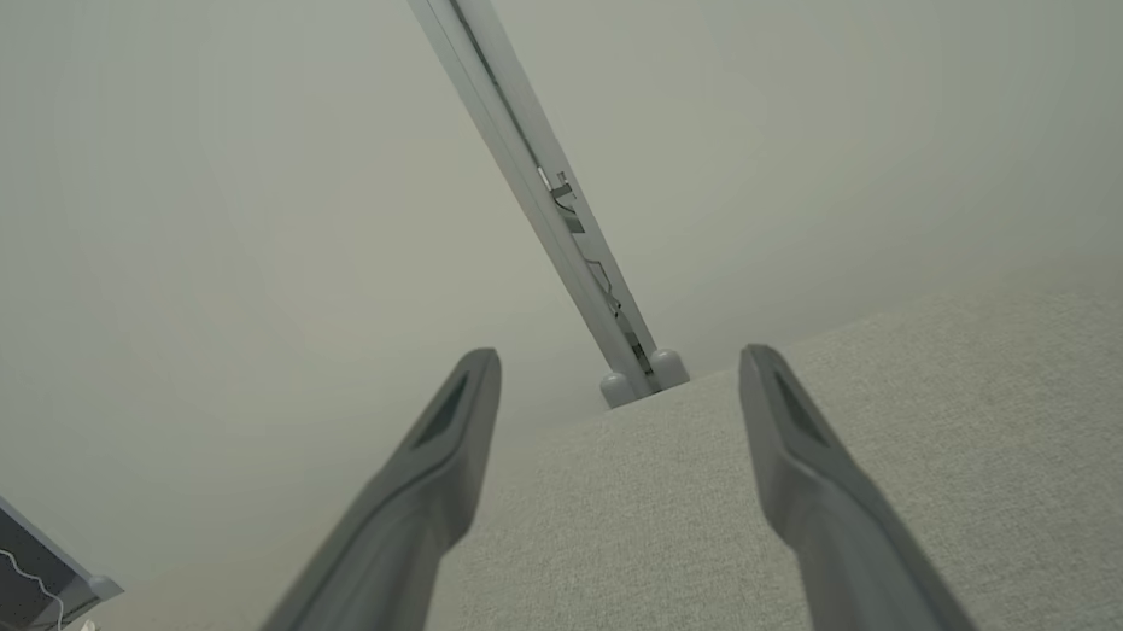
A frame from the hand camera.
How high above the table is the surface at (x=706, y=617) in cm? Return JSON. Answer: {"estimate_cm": 0.0}
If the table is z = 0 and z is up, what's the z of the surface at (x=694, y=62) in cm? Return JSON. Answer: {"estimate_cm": 19.7}
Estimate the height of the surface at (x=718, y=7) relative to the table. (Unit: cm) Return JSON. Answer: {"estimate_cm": 23.6}
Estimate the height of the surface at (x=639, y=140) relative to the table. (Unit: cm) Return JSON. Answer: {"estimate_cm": 14.3}
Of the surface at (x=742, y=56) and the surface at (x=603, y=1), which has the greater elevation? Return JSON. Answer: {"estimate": "surface at (x=603, y=1)"}
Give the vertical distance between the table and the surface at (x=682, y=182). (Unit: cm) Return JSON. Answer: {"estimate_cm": 8.2}
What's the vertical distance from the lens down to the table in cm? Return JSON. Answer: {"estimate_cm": 24.3}
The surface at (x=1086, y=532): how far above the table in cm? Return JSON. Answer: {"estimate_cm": 0.0}
